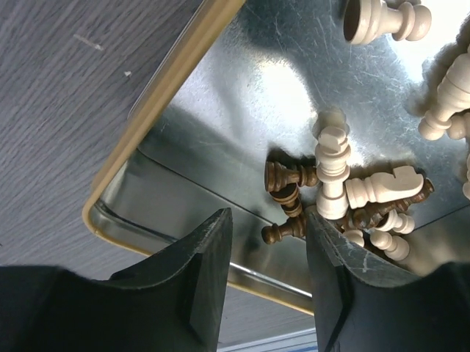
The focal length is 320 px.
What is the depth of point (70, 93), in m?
0.146
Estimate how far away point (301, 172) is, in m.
0.165
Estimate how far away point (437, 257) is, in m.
0.199
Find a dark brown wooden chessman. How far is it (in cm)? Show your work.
Pixel: (280, 176)
Edge pixels: (264, 176), (316, 176)
Span in the image = 316 − 264 = 52 px
True span ≈ 2.7 cm
Depth = focal length × true span ÷ span in the image = 320 × 2.7 ÷ 52 = 16.6 cm
